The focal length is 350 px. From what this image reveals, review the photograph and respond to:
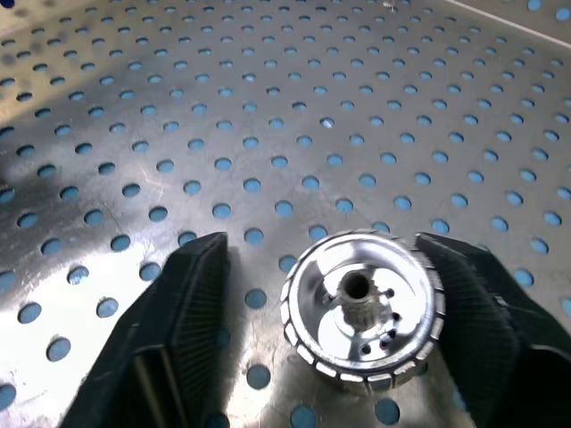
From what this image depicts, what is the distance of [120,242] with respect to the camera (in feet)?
0.36

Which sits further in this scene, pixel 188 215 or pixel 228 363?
pixel 188 215

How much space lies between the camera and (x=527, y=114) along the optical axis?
14.9 cm

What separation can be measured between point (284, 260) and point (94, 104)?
105 millimetres

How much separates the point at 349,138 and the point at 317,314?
7.8 cm

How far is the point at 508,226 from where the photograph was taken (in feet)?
0.39

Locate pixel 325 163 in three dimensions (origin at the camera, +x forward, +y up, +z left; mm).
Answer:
(128, 19, -16)

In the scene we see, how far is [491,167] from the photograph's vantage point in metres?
0.13

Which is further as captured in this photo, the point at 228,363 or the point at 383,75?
the point at 383,75

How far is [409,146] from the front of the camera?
13.5 cm

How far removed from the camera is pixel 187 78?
0.15m

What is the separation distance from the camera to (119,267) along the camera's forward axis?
0.10m

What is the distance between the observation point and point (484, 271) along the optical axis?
3.05 inches

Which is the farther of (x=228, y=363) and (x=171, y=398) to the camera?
(x=228, y=363)

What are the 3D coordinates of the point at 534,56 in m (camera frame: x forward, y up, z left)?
(0.173, 0.079, -0.126)

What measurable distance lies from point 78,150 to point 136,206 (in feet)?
0.13

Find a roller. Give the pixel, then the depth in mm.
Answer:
[363,308], 83 mm

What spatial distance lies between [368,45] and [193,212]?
0.407ft
